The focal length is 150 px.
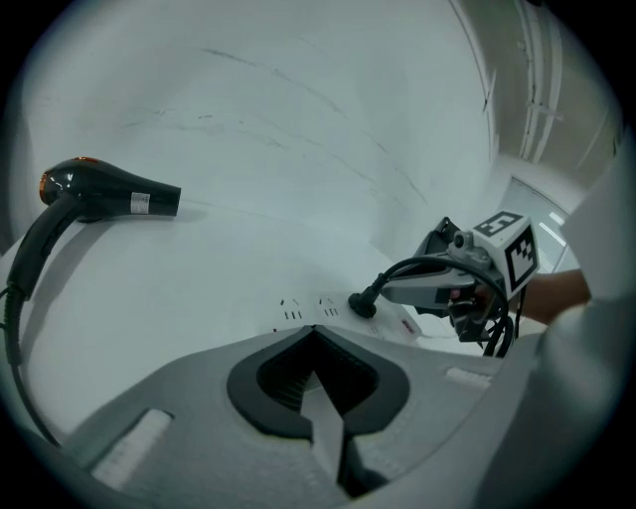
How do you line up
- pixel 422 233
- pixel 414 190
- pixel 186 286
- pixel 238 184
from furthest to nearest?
pixel 422 233, pixel 414 190, pixel 238 184, pixel 186 286

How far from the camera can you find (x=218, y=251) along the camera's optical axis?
7.36 inches

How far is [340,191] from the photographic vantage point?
0.422 meters

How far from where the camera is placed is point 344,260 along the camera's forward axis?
0.343 metres

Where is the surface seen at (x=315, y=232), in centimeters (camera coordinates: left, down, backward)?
(0.3, -5.9, -42.0)

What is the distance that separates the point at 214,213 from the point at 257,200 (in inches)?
4.22

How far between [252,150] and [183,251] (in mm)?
241

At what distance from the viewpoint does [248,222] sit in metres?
0.297

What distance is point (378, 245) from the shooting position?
68.9cm

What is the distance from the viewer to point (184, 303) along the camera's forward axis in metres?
0.108

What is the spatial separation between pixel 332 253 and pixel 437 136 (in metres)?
0.709

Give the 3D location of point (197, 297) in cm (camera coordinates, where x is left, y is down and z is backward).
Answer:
(11.6, 4.4, -12.0)

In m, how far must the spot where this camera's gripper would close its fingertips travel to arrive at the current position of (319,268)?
0.157

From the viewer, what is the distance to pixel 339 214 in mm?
472

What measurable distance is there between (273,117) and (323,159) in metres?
0.153

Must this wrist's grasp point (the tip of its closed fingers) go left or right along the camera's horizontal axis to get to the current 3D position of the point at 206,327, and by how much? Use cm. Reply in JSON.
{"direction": "left", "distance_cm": 10.2}

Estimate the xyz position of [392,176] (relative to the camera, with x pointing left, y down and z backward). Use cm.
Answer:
(-27.2, -27.7, -47.5)

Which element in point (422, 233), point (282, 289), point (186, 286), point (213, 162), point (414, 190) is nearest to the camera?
point (186, 286)

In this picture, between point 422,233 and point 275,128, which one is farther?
point 422,233

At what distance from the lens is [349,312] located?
0.179m

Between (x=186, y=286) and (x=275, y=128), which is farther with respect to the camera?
(x=275, y=128)

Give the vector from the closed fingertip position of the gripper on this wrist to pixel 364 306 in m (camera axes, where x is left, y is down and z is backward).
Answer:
(-0.047, 0.009, -0.053)

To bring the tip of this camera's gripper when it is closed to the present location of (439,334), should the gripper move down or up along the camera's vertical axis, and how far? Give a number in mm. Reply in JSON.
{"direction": "down", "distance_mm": 125}

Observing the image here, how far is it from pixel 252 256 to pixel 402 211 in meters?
0.674

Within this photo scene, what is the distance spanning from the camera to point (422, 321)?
0.857 feet

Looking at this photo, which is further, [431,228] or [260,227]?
[431,228]

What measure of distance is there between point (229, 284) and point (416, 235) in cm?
101.9
